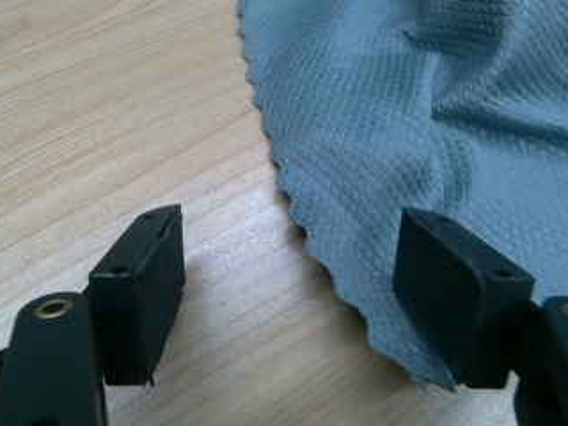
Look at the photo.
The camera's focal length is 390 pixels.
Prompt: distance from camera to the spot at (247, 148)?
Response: 5.1 in

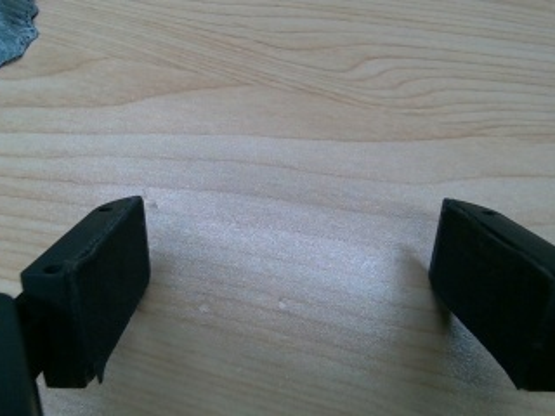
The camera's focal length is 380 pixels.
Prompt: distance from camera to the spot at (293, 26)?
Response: 5.9 in

